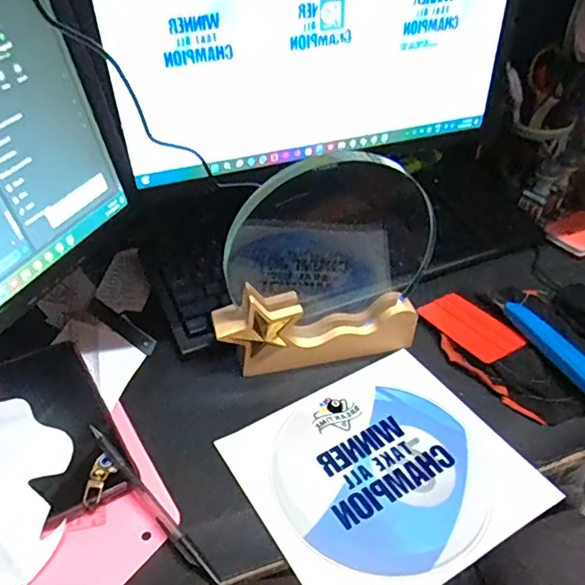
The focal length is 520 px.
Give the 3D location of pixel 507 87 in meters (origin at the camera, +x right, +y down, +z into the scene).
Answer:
(0.254, -0.237, 0.658)

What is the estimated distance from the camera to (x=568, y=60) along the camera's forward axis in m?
0.675

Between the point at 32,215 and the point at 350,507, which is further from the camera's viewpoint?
the point at 32,215

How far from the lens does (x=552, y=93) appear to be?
70.5 cm

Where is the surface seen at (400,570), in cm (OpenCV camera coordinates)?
(7.8, 20.1, 35.2)

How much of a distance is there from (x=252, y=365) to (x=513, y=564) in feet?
1.209

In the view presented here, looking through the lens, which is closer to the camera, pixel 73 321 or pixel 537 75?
pixel 73 321

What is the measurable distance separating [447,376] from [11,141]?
1.382 ft

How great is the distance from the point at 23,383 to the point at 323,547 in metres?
0.294

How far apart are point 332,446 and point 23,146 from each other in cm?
34.8

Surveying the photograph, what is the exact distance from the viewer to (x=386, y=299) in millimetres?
503

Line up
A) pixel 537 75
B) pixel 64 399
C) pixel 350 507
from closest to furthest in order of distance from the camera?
pixel 350 507
pixel 64 399
pixel 537 75

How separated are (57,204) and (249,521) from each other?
309 mm

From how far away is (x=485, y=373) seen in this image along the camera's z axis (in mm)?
486

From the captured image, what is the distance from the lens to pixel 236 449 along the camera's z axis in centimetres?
42.4

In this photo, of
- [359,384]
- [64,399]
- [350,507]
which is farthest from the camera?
[359,384]

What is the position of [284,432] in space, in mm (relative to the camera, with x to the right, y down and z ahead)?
(-7, 123, 438)

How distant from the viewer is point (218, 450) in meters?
0.426

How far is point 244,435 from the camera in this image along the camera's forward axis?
437 mm

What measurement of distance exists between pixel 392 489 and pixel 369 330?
0.154 metres

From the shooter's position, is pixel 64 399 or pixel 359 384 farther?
pixel 359 384

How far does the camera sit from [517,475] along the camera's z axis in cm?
41.4

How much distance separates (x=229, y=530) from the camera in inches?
14.81
